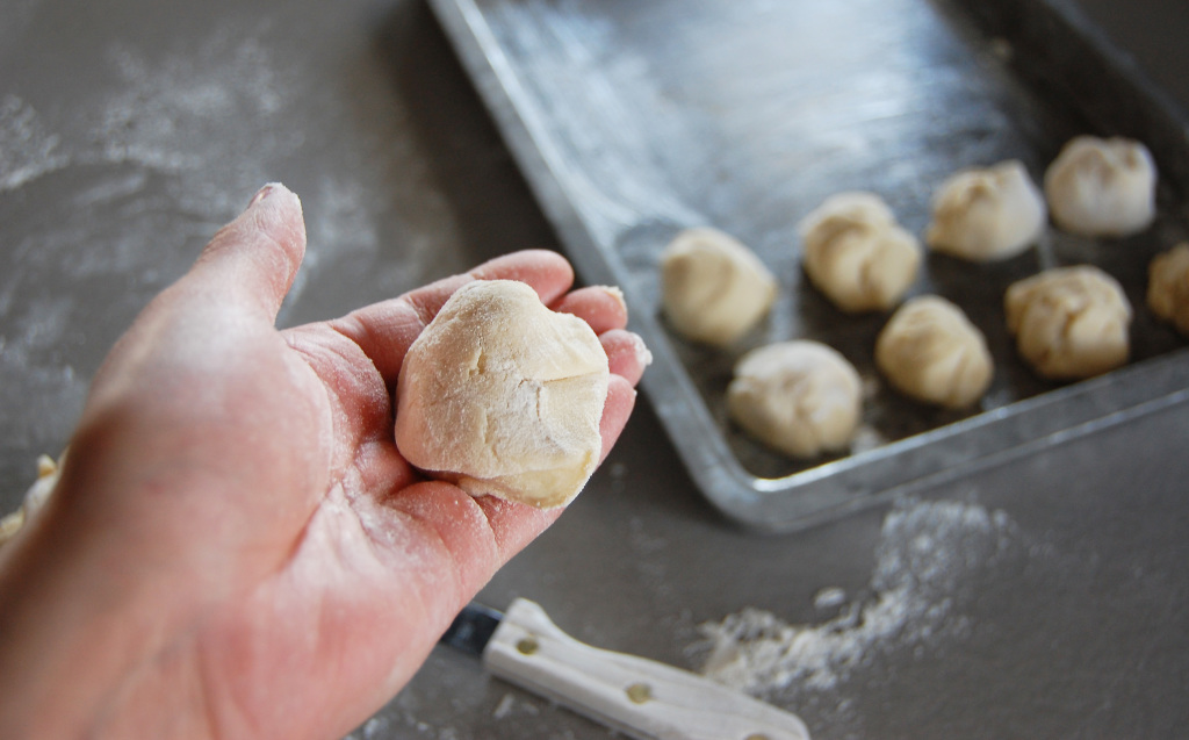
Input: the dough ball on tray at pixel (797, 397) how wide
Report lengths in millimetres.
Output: 45 mm.
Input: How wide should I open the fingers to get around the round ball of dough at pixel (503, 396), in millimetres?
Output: 54 mm.
